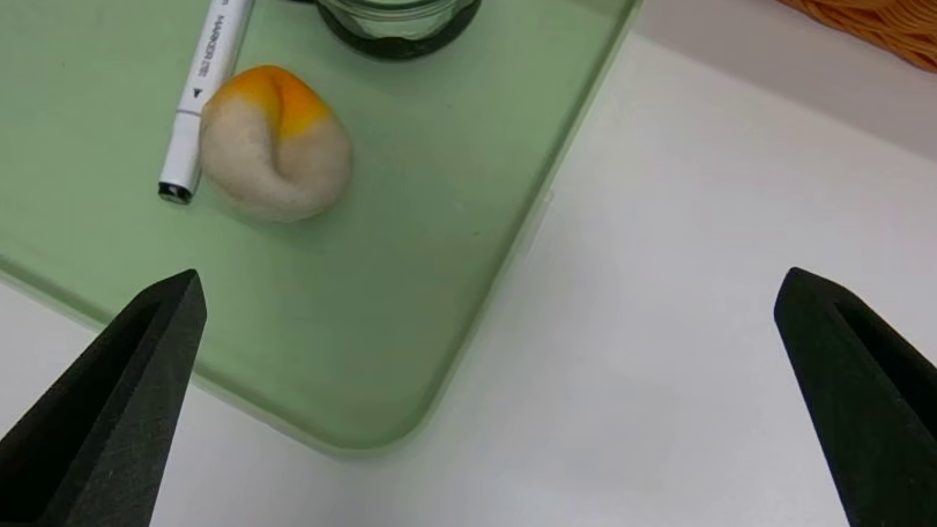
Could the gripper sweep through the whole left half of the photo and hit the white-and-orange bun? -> Yes
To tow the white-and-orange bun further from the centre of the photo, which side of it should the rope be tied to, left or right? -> Left
